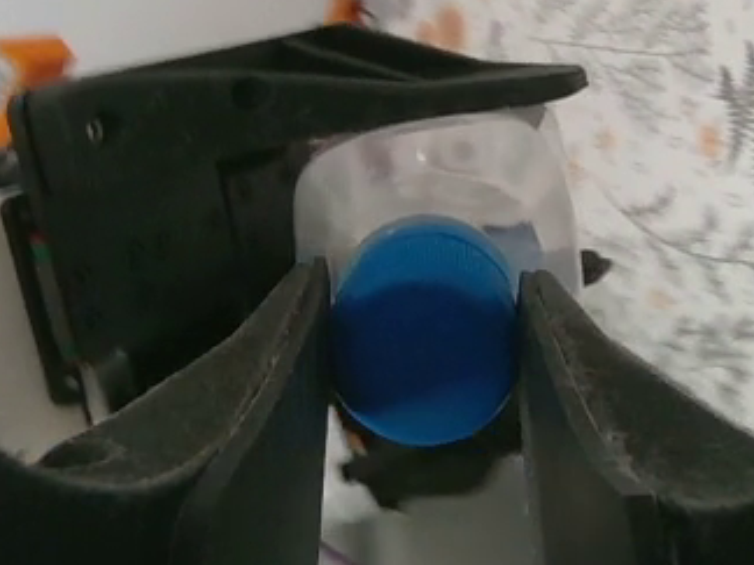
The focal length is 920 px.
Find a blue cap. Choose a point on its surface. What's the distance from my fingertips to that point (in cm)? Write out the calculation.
Where the fingertips would meet: at (429, 284), depth ≈ 14.9 cm
Blue cap: at (424, 352), depth ≈ 13.9 cm
Forward = object depth - fingertip depth = 13.9 - 14.9 = -1.0 cm
Right of the fingertips ≈ -0.1 cm
Down from the fingertips ≈ 0.9 cm
Distance = √(forward² + right² + down²) = √((-1.0)² + (-0.1)² + 0.9²) = 1.3 cm
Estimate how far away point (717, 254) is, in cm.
43.3
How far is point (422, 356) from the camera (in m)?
0.14
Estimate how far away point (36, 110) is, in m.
0.18
